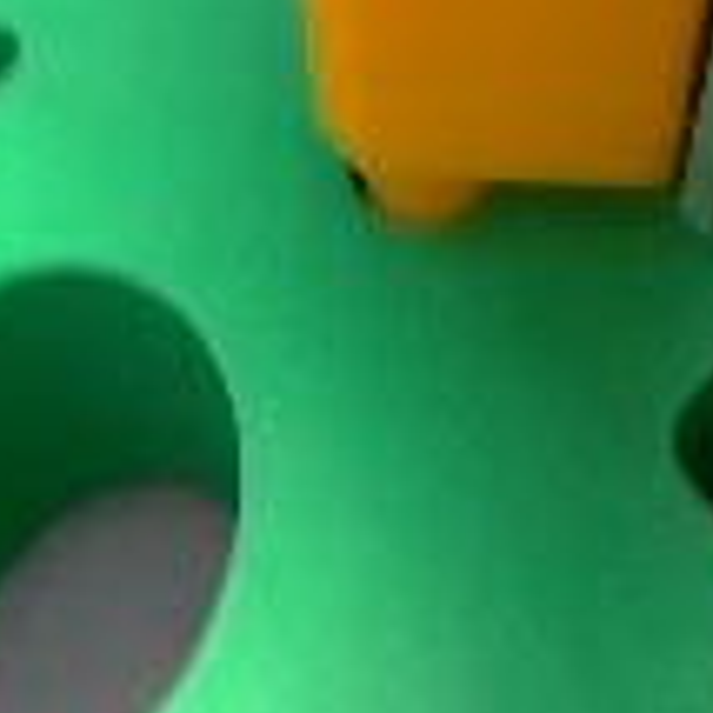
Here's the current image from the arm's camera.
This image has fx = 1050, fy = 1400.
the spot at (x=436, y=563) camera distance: 12.3 cm
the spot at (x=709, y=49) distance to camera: 11.3 cm
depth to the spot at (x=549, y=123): 12.0 cm
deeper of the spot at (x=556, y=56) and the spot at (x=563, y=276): the spot at (x=563, y=276)
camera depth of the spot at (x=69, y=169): 15.1 cm
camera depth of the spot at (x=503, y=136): 12.2 cm
